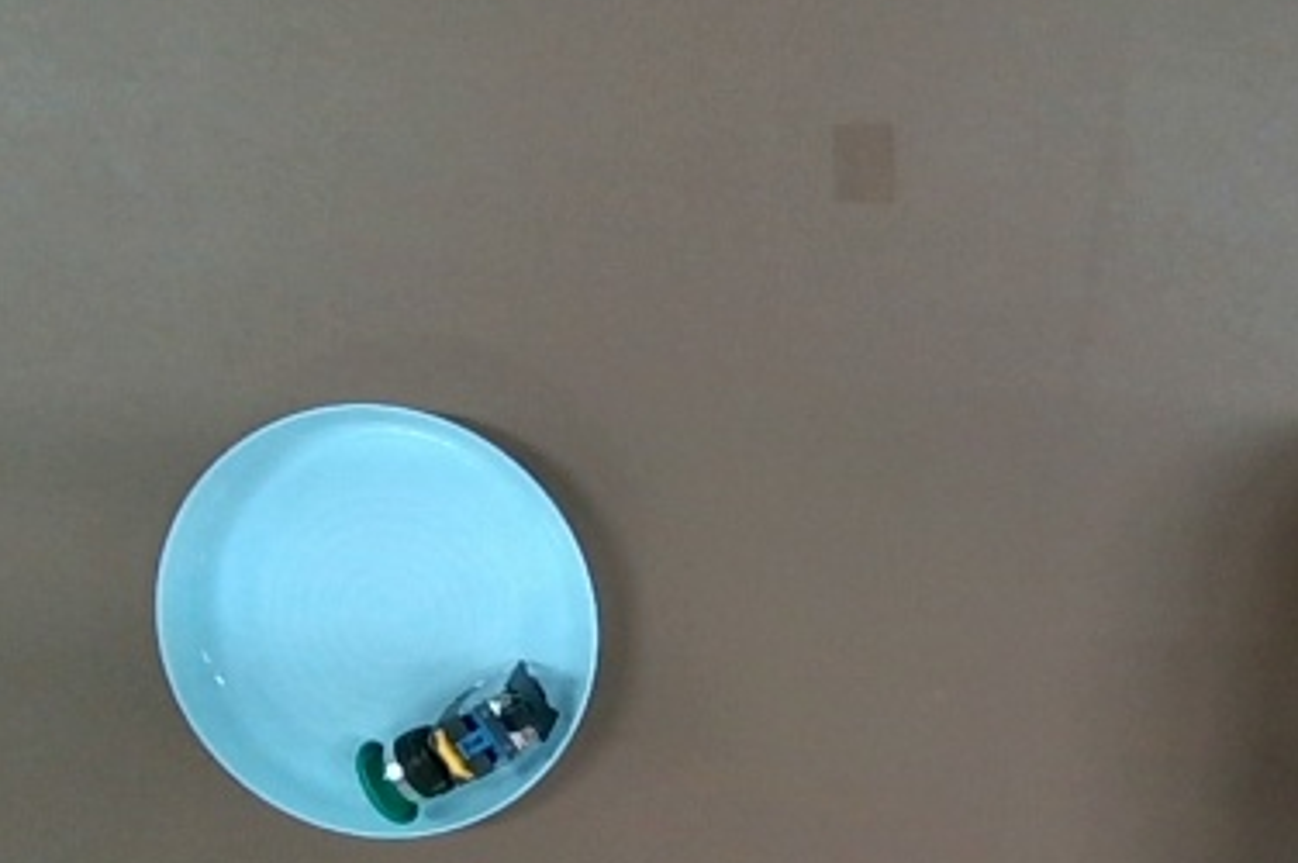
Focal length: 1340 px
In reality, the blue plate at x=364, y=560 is 7.3in wide.
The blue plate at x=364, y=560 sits 22.2in from the camera.
